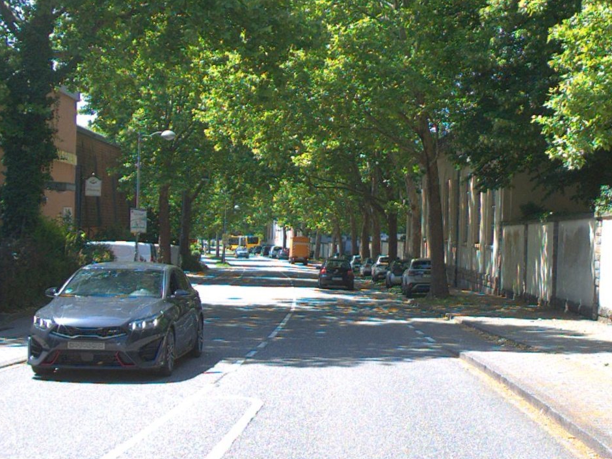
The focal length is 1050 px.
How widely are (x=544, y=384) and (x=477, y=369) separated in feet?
8.88

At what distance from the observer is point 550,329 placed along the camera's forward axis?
74.4 feet

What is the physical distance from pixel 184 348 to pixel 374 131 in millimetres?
22668

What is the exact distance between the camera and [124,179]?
6391 cm

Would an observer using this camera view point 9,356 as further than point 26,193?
No

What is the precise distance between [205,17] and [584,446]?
49.6 feet

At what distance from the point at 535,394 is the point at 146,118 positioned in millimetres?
46818

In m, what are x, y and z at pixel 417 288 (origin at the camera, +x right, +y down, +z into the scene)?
(4.57, 2.31, 42.63)

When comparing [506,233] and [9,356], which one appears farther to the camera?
[506,233]

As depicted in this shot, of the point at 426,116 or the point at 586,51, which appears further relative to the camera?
the point at 426,116

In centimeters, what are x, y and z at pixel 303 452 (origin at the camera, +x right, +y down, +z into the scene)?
(-2, 170, 836)

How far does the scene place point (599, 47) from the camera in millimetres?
23015

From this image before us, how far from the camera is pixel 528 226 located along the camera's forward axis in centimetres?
3719

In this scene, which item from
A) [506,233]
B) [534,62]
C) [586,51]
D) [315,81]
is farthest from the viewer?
[506,233]

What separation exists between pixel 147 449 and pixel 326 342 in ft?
37.6

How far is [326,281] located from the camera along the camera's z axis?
50123 millimetres

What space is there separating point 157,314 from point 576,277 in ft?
58.5

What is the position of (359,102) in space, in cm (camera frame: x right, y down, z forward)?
(181, -403, 3500)

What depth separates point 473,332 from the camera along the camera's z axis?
23075 millimetres

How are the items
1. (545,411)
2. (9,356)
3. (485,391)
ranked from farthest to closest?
(9,356), (485,391), (545,411)

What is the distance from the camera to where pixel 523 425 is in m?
9.83

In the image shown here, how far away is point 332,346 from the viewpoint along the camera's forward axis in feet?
61.6

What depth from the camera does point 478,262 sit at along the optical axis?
1910 inches
